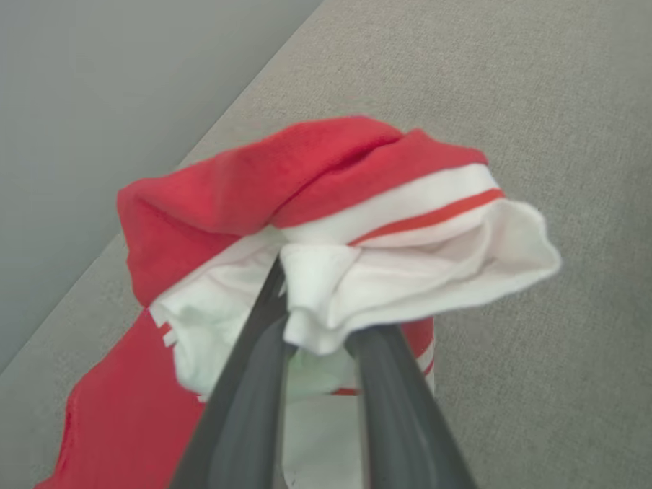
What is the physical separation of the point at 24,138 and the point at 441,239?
468 millimetres

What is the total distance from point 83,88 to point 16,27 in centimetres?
8.6

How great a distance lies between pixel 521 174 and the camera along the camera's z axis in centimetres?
26.9

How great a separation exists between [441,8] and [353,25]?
0.098 meters

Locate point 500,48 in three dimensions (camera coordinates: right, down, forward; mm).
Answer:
(168, -189, 335)

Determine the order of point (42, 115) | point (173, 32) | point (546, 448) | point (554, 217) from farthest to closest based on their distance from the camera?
1. point (173, 32)
2. point (42, 115)
3. point (554, 217)
4. point (546, 448)

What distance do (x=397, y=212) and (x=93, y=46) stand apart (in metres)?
0.454

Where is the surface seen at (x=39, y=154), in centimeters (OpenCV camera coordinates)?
(-33.5, -10.5, 38.1)

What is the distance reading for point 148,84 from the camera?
1.474ft

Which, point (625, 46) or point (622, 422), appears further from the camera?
point (625, 46)

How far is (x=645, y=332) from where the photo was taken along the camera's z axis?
217 mm

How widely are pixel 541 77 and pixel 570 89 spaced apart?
26mm

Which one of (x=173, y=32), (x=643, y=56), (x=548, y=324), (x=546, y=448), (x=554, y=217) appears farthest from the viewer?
(x=173, y=32)

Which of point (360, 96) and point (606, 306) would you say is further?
point (360, 96)

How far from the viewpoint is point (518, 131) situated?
0.287m

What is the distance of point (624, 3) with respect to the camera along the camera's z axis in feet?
1.133

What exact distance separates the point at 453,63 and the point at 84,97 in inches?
16.29

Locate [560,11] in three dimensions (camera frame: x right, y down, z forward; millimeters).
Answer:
(241, -239, 352)

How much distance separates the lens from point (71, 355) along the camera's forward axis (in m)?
0.262

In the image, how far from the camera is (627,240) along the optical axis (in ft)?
0.791

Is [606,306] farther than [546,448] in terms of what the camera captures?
Yes

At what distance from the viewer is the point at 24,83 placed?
334 millimetres

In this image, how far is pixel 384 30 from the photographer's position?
1.237 ft
